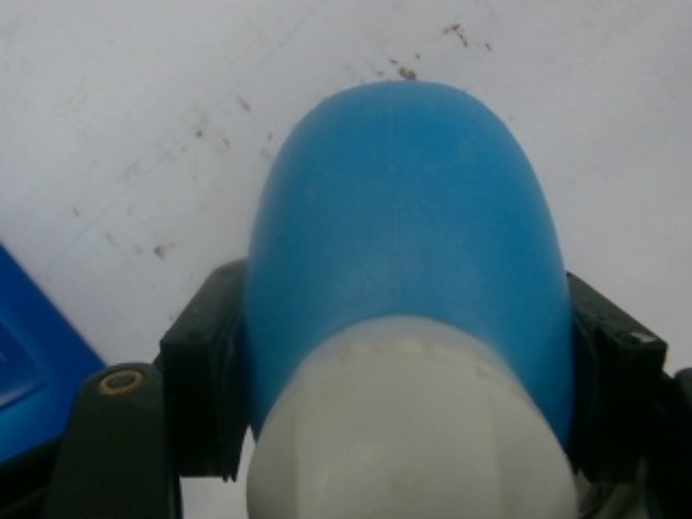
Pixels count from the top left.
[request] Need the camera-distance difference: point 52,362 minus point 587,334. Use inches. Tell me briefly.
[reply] Looks like 7.5 inches.
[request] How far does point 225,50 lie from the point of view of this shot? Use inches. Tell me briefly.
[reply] Looks like 10.4 inches.
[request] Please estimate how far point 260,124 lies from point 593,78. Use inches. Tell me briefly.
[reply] Roughly 7.3 inches.
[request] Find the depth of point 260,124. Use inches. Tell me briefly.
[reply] Roughly 10.7 inches from the viewpoint.
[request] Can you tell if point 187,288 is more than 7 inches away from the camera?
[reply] yep
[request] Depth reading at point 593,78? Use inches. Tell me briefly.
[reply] Looks like 10.0 inches.
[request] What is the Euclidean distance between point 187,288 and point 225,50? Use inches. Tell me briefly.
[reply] Around 5.6 inches, point to point.
